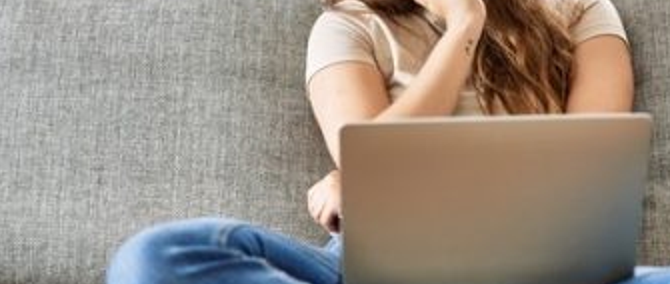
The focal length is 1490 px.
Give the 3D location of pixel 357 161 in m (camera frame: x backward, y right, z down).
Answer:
(-1.28, 0.02, 0.02)

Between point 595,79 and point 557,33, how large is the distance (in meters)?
0.08

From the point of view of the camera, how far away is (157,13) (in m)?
2.02

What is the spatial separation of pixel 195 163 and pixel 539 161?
755mm

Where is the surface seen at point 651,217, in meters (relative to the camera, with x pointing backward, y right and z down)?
(-1.89, 0.41, 0.10)

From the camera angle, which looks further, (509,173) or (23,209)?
(23,209)

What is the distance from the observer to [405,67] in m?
1.87

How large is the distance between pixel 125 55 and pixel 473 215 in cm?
81

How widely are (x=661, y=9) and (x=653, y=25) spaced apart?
28mm

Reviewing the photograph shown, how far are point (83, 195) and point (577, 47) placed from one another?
665 mm

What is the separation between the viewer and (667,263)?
6.17ft

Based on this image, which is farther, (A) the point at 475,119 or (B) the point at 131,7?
(B) the point at 131,7

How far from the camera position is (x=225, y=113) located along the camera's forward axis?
196 cm

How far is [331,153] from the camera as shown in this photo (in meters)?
1.88

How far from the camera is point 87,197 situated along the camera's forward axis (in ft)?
6.43

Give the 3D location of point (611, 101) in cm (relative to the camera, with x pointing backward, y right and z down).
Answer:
(-181, 34, -5)

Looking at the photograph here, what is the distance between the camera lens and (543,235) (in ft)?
4.39

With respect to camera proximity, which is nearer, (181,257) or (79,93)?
(181,257)

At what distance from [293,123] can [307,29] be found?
134mm

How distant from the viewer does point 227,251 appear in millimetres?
1408

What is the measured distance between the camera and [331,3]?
1983 millimetres
